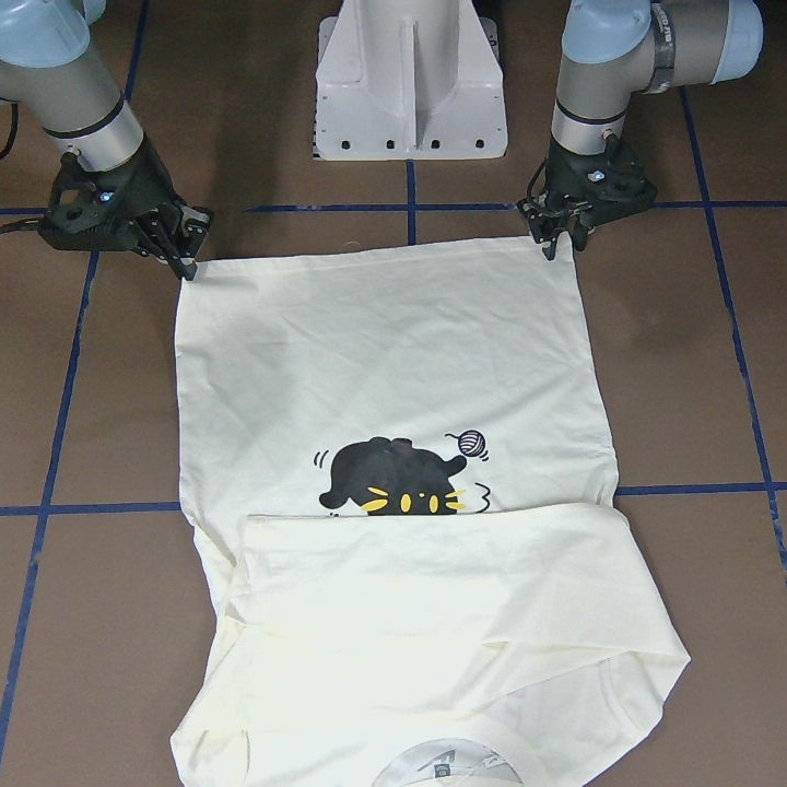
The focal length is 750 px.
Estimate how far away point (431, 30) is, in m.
0.930
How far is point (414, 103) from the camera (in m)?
0.987
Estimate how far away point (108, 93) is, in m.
0.648
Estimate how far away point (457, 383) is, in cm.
89.2
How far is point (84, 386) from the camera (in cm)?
87.4
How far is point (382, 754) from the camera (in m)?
0.722
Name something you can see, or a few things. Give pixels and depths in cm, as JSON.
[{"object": "cream long sleeve cat shirt", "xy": [423, 565], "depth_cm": 79.9}]
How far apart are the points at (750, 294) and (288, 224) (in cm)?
60.3
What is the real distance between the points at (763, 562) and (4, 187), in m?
1.036
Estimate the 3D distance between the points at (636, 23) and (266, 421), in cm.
55.7
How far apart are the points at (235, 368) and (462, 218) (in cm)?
35.5
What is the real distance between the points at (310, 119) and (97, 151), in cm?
43.7
